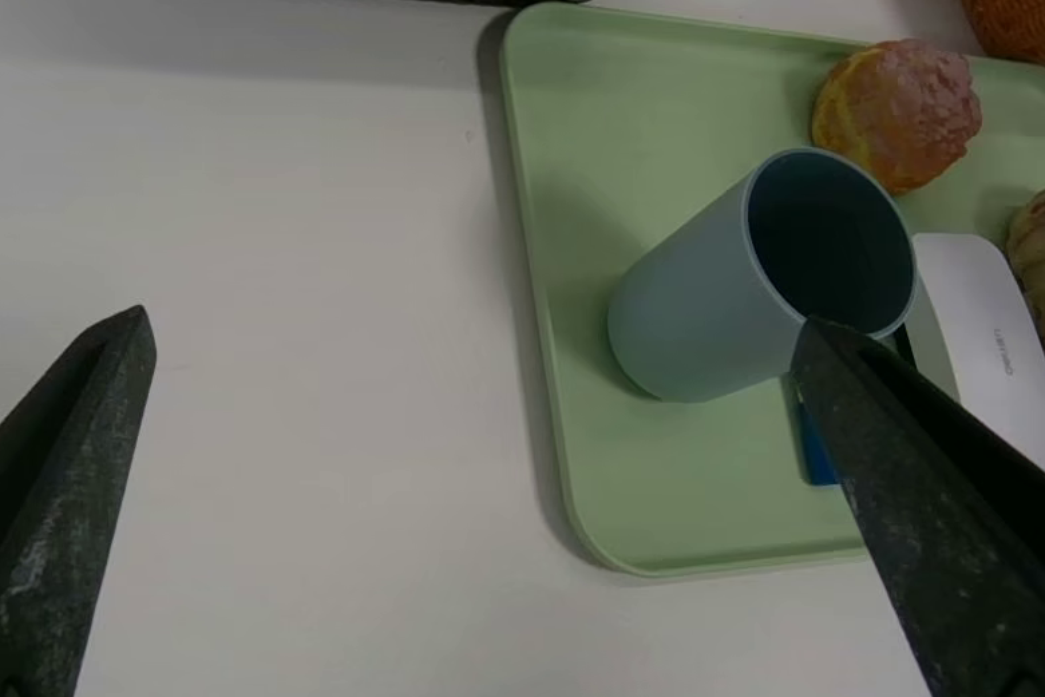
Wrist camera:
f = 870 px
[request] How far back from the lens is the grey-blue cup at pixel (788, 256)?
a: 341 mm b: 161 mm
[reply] a: 341 mm
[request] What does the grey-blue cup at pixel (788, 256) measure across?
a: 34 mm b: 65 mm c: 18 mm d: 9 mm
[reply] b: 65 mm
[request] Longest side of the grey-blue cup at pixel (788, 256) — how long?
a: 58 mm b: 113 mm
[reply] b: 113 mm
